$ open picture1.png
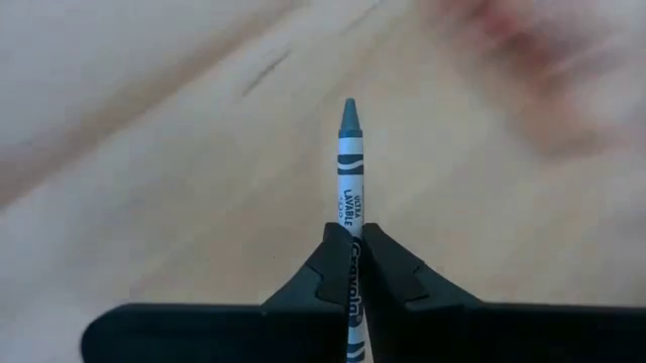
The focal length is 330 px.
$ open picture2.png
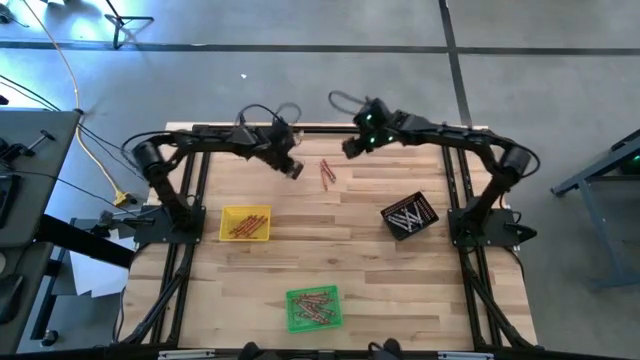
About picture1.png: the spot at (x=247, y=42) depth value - 115 mm
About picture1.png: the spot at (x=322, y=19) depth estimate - 122 mm
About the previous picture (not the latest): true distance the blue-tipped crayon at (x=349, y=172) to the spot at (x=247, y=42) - 59 mm
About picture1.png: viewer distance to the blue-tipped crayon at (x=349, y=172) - 102 mm
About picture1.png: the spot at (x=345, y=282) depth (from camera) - 66 mm
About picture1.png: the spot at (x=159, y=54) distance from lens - 108 mm
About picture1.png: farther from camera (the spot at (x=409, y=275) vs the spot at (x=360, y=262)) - the spot at (x=360, y=262)
